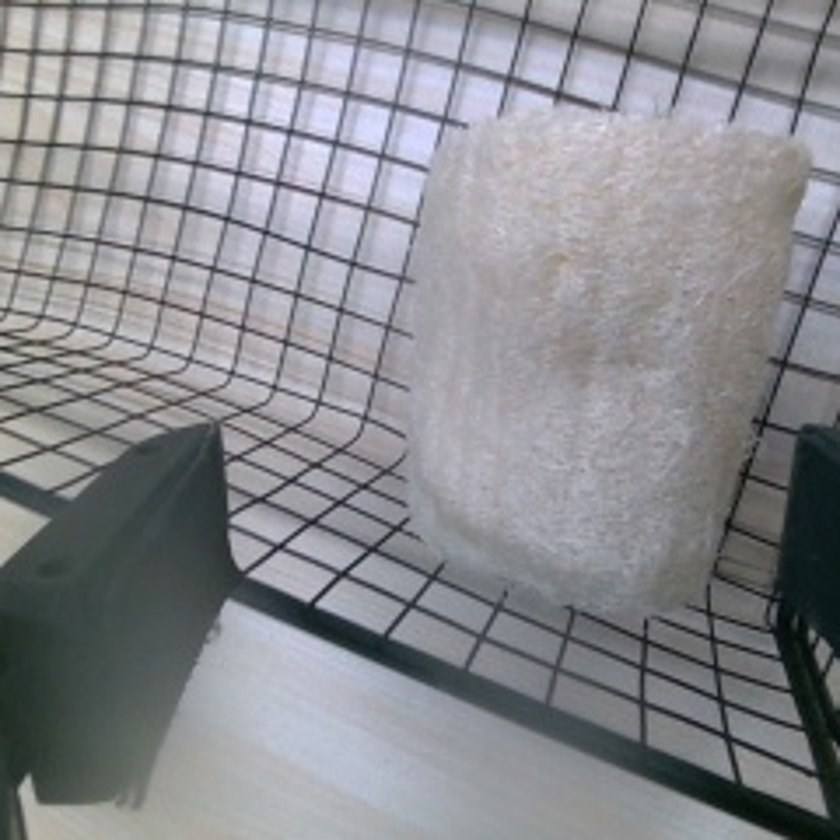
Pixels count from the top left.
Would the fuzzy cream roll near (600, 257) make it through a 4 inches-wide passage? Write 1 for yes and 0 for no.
1
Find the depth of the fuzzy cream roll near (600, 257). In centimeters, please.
Roughly 11.2 centimeters.
